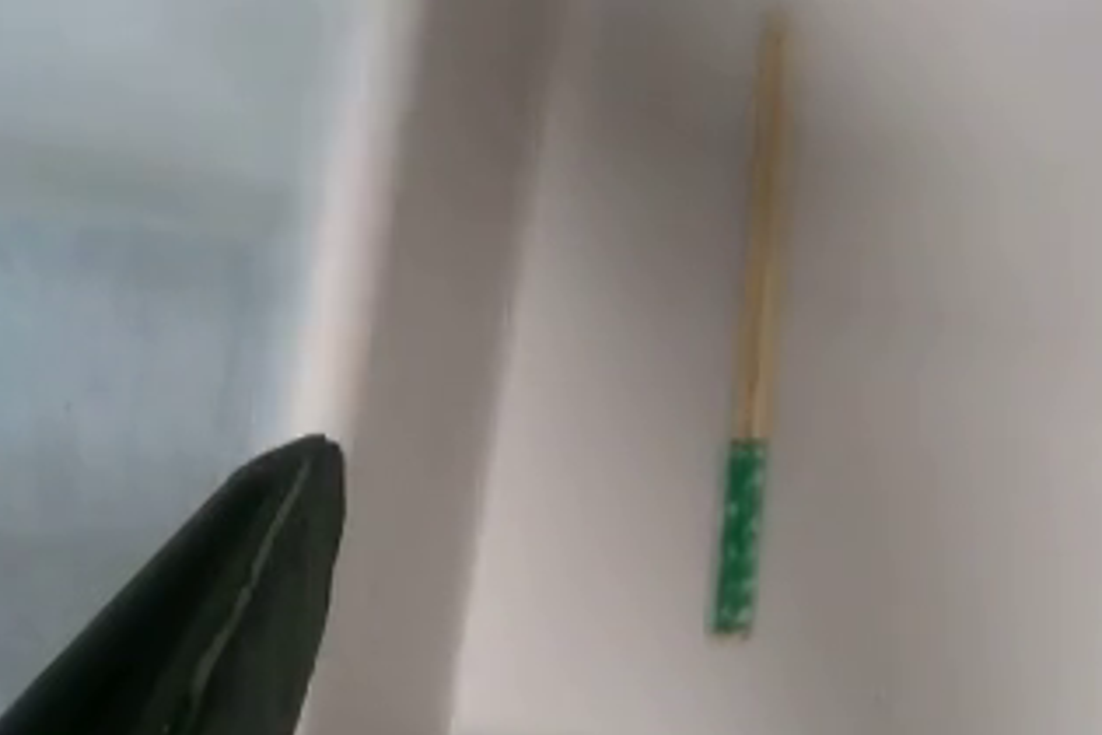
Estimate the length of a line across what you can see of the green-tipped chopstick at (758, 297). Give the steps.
Physical size ≈ 22.2 cm
Opposite edges: (732, 636), (781, 15)
Size in the image = √((781 − 732)² + (636 − 15)²) = 623 px
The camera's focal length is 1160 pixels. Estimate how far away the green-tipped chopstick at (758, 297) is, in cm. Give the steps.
Depth = focal length × physical size ÷ size in the image = 1160 × 22.2 ÷ 623 = 41.3 cm
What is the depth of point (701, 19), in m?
0.412
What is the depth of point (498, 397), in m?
0.414
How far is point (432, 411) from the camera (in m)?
0.349
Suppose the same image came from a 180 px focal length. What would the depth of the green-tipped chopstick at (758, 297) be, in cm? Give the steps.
Depth = focal length × physical size ÷ size in the image = 180 × 22.2 ÷ 623 = 6.4 cm
